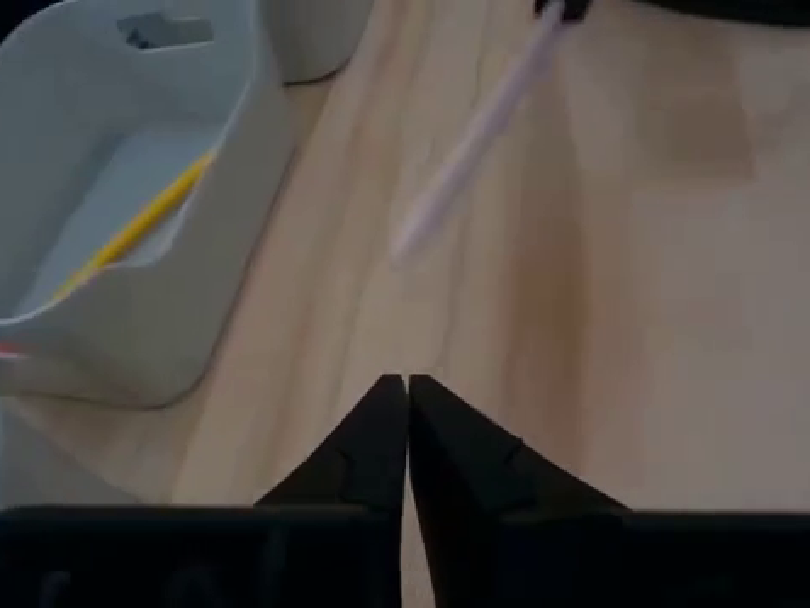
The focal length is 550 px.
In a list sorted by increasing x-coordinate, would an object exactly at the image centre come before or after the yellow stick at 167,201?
After
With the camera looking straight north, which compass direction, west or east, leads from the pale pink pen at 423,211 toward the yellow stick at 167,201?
West
